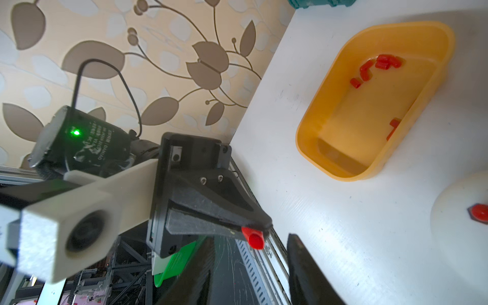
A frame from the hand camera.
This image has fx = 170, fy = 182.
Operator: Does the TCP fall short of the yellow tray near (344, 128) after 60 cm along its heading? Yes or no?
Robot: No.
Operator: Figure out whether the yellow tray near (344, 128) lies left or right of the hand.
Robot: Right.
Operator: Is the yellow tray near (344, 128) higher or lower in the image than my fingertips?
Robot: Higher.
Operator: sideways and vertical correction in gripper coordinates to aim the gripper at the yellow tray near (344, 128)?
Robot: 19.8 cm to the right and 3.4 cm down.
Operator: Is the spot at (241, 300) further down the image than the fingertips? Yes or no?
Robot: Yes.
